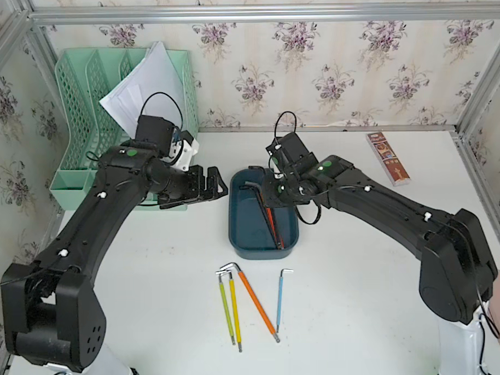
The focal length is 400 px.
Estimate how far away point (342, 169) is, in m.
0.658
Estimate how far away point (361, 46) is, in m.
1.073
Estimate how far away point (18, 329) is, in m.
0.449
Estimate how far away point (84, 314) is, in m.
0.447
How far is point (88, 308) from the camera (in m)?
0.453
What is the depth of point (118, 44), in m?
1.048
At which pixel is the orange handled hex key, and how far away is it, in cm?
(243, 278), 92.1 cm
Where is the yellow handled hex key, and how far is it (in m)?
(234, 301), 0.887 m
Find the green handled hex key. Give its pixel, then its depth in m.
(219, 275), 0.926 m
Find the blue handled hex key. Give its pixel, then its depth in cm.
(280, 279), 92.2 cm
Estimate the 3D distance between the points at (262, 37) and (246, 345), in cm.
74.5
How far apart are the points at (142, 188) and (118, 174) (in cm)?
4.2
